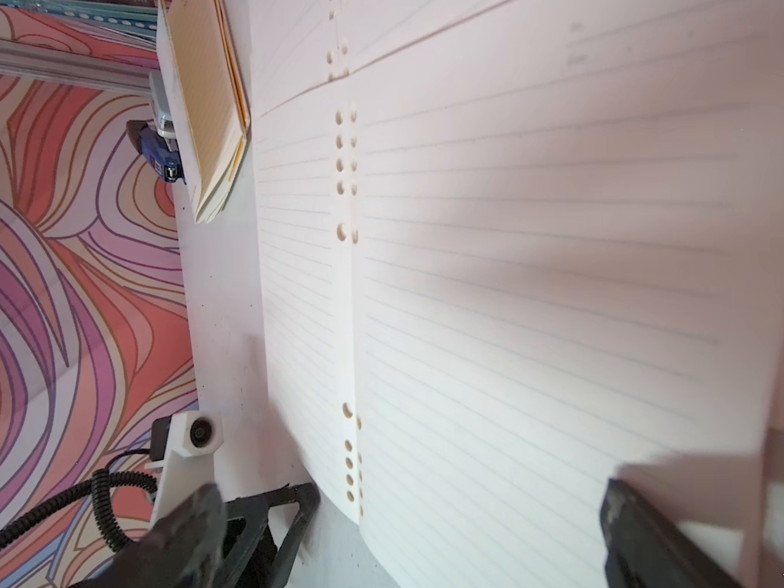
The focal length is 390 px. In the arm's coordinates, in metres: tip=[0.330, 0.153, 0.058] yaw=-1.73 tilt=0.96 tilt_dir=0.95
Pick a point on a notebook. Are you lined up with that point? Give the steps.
Notebook: at (541, 128)
Spot straight below the gripper: (529, 449)
Gap right in the picture ≈ 0.006 m
Gap up in the picture ≈ 0.088 m
Picture right, in the arm's axes = (cos(yaw), sin(yaw)) = (cos(-1.73), sin(-1.73)) = (-0.159, -0.987)
Picture up, in the arm's axes = (-sin(yaw), cos(yaw)) = (0.987, -0.159)
Move = gap right × picture right + gap up × picture up = 0.006 × (-0.159, -0.987) + 0.088 × (0.987, -0.159) = (0.086, -0.020) m
New position = tip + move = (0.330, 0.153) + (0.086, -0.020) = (0.416, 0.133) m
Length of the move = √(0.086² + (-0.020)²) = 0.088 m
Lined up (within 0.02 m)? 0.088 ≥ 0.02, so no
